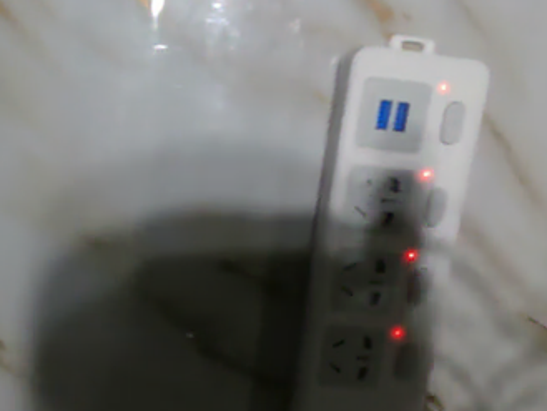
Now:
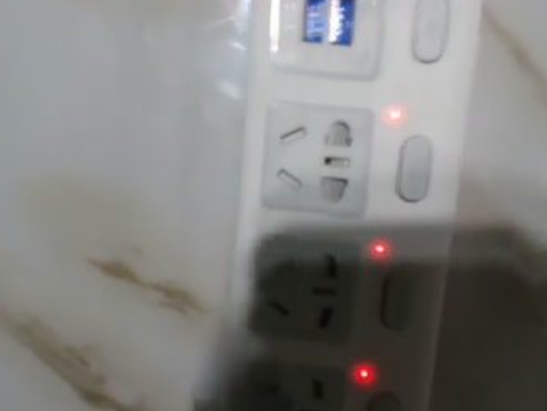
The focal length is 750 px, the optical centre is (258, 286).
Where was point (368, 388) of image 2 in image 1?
[399, 341]
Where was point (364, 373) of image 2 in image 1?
[398, 332]
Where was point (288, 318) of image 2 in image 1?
[352, 297]
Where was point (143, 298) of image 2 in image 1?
[247, 282]
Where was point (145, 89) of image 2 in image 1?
[259, 145]
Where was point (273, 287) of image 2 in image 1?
[343, 277]
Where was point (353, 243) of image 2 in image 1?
[395, 252]
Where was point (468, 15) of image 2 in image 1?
[472, 117]
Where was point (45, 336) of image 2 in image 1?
[179, 306]
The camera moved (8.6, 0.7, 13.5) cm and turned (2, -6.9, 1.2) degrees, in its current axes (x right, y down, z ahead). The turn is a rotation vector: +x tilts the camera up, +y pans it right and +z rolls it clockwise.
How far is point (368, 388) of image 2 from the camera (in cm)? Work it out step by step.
Match in image 1: (399, 341)
Lens distortion: small
Corrected for the turn = (399, 341) rotated by (-2, 6.9, -1.2) degrees = (497, 366)
Shift in x = 497 - 368 = 129 px
Pixels from centre = 497 - 258 = 239 px
Depth = (focal length * move right - pixels from centre * move ahead) / shift = (750 * 8.6 - 239 * 13.5) / 129 = (6450 - 3226.5) / 129 = 3223.5 / 129 = 25.0 cm
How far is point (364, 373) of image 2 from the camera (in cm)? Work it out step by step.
Match in image 1: (398, 332)
Lens distortion: small
Corrected for the turn = (398, 332) rotated by (-2, 6.9, -1.2) degrees = (496, 356)
Shift in x = 496 - 364 = 132 px
Pixels from centre = 496 - 258 = 238 px
Depth = (focal length * move right - pixels from centre * move ahead) / shift = (750 * 8.6 - 238 * 13.5) / 132 = (6450 - 3213) / 132 = 3237 / 132 = 24.5 cm
